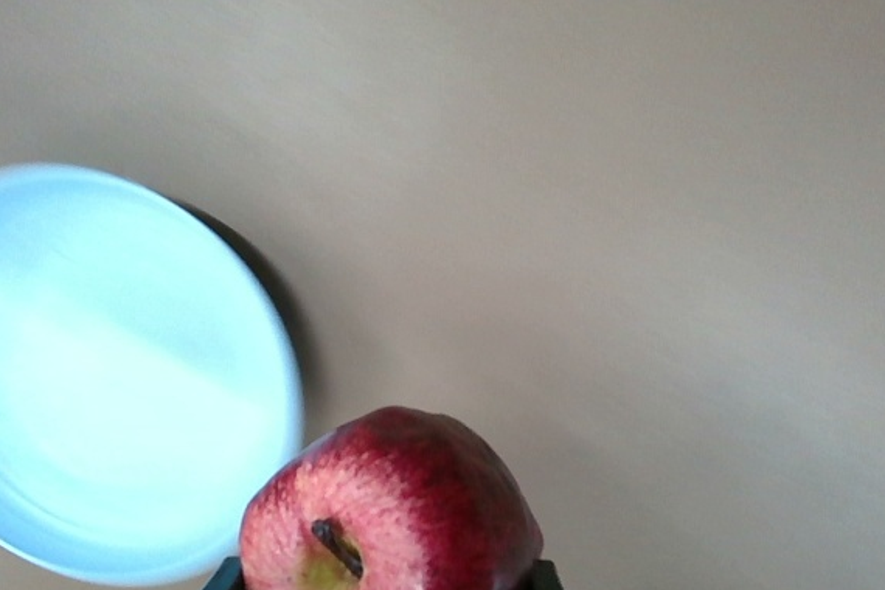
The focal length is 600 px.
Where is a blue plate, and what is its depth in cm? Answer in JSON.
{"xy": [81, 371], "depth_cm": 29.5}
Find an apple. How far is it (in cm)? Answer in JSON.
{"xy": [390, 565], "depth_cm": 12.3}
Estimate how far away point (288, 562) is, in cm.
13.2
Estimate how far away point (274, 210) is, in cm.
27.4
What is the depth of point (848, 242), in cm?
26.4
